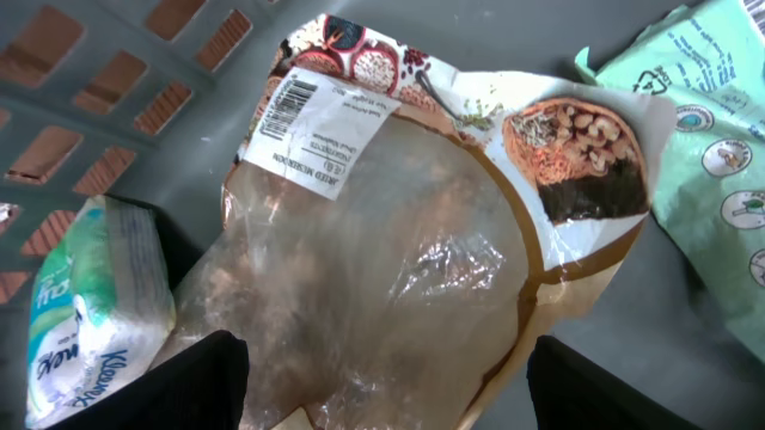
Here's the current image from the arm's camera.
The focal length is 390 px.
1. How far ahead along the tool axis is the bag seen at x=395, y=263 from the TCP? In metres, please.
roughly 0.024 m
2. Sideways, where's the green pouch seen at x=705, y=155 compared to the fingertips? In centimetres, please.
right by 10.5 cm
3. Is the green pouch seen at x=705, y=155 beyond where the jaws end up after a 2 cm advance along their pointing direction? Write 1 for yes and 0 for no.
1
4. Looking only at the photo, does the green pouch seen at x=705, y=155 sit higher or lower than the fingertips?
higher
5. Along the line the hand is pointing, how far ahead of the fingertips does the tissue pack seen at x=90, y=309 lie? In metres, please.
roughly 0.025 m
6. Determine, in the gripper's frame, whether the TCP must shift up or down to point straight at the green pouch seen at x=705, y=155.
up
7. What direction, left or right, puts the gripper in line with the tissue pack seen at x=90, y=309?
left
